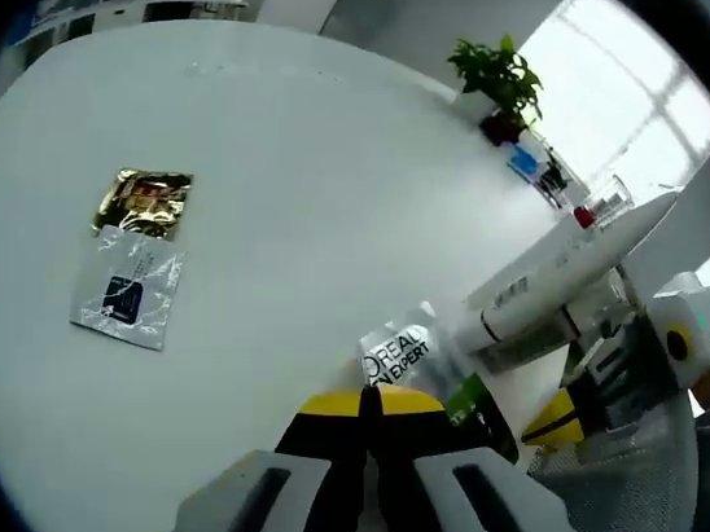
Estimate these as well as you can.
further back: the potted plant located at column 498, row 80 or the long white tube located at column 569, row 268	The potted plant.
